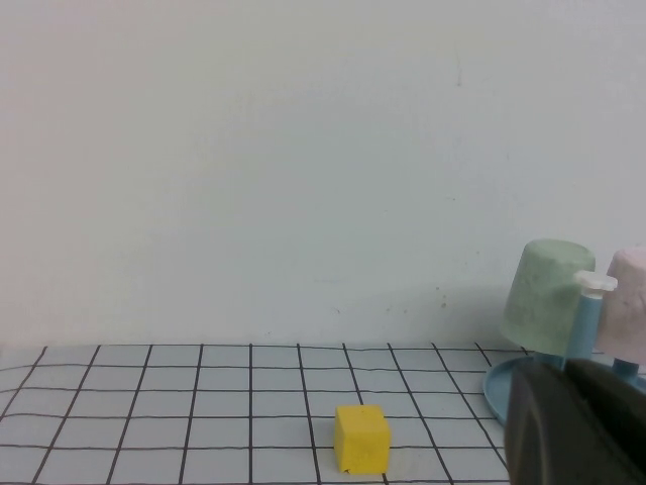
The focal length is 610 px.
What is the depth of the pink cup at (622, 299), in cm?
49.7
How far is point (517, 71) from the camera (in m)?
0.579
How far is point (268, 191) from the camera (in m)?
0.587
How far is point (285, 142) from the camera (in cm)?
57.4
